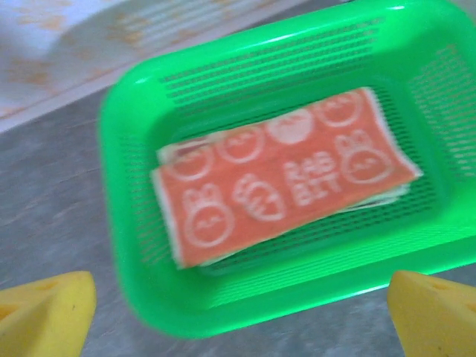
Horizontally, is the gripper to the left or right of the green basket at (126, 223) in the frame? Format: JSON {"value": "right"}
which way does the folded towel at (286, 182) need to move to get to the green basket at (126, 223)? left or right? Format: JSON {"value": "left"}
